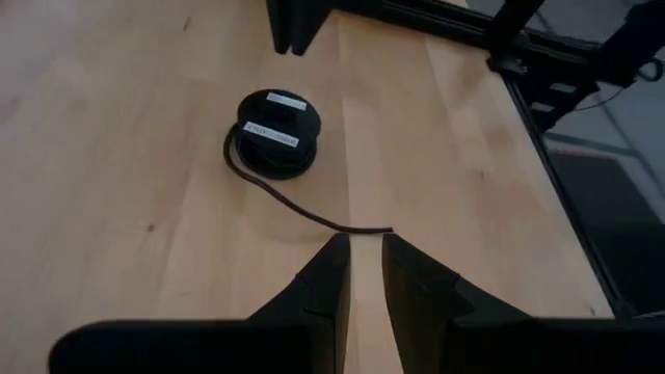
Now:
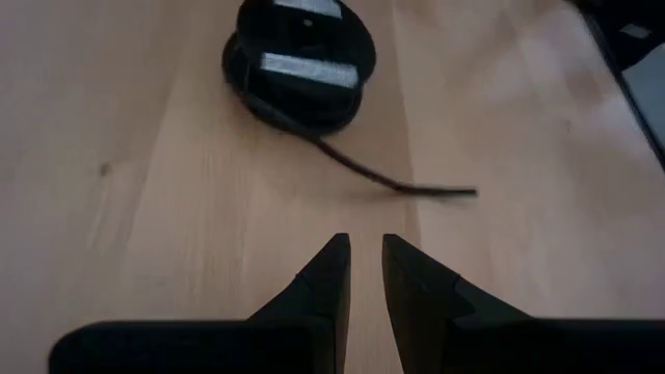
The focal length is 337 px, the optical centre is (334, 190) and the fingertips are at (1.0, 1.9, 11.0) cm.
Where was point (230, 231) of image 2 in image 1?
[227, 263]
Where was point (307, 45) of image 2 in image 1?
[277, 122]
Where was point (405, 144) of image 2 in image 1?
[346, 197]
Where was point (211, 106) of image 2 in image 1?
[215, 176]
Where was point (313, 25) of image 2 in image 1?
[288, 114]
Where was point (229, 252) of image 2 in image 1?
[227, 278]
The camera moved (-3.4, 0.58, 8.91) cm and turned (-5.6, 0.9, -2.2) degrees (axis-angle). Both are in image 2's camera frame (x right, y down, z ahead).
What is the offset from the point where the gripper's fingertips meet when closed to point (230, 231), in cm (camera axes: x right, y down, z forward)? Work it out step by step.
In image 1: (227, 263)
Lens distortion: small, but the shift is too small to rely on once the turn is undone
Depth by eye ~ 14.1 cm
Right of the camera = (x - centre x) * depth / focal length = (230 - 334) * 14.1 / 337 = -4.4 cm
Down from the camera = (y - centre y) * depth / focal length = (231 - 190) * 14.1 / 337 = 1.7 cm
From the fingertips = (right, down, depth) - fingertips = (-4.4, 1.7, 14.1) - (1.0, 1.9, 11.0) = (-5.4, -0.2, 3.1) cm
Between the fingers? no
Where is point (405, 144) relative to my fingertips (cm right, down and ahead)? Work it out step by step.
In image 1: (346, 197)
Lens distortion: small
Corrected for the turn = (346, 197) rotated by (5.6, -0.9, 2.2) degrees = (341, 164)
Parallax in x = 341 - 405 = -64 px
Pixels from centre = 341 - 334 = 7 px
Depth = (focal length * move right - pixels from centre * move ahead) / parallax = (337 * (-3.4) - 7 * 8.91) / (-64) = (-1145.8 - 62.37) / (-64) = -1208.17 / (-64) = 18.9 cm
Right of the camera = (x - centre x) * depth / focal length = (405 - 334) * 18.9 / 337 = 4.0 cm
Down from the camera = (y - centre y) * depth / focal length = (144 - 190) * 18.9 / 337 = -2.6 cm
From the fingertips = (right, down, depth) - fingertips = (4.0, -2.6, 18.9) - (1.0, 1.9, 11.0) = (3.0, -4.5, 7.9) cm
Between the fingers? no
